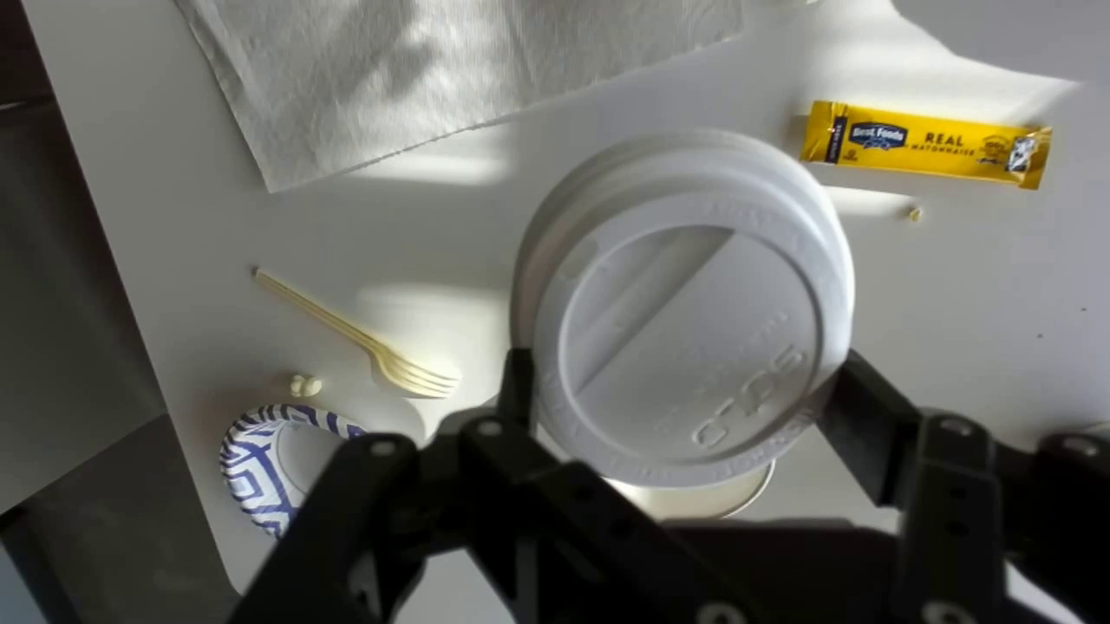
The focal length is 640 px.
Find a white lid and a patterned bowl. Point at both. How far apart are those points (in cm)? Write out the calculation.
White lid: pixel (683, 287), depth ≈ 14.5 cm
Patterned bowl: pixel (283, 438), depth ≈ 49.1 cm
Offset in the image plane ≈ 26.3 cm
Depth offset = 49.1 − 14.5 = 34.6 cm
Straight-line distance = √(offset in the image plane² + depth offset²) = √(26.3² + 34.6²) = 43.5 cm
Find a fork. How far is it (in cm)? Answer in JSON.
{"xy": [429, 384], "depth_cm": 43.1}
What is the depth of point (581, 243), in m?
0.141
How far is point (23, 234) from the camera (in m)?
0.775
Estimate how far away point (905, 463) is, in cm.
12.8
